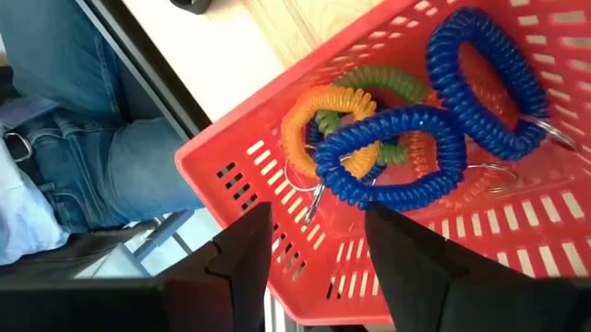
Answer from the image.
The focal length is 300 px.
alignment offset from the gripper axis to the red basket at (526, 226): Right 3.4 inches, down 0.5 inches.
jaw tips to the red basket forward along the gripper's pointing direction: 0.5 inches.
